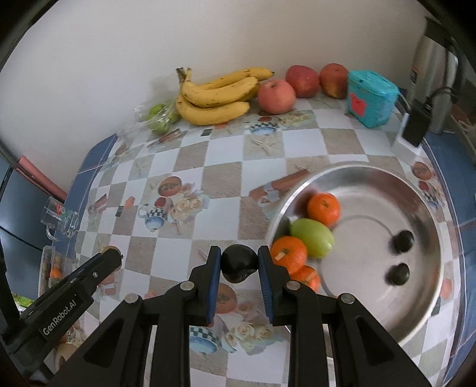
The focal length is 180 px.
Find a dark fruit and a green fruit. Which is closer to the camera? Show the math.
Dark fruit: pixel (239, 263), depth ≈ 11.5 cm
Green fruit: pixel (312, 237), depth ≈ 17.3 cm
Comparison: 11.5 < 17.3
Closer: dark fruit
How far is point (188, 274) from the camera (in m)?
0.227
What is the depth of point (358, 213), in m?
0.196
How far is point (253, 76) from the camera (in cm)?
30.5
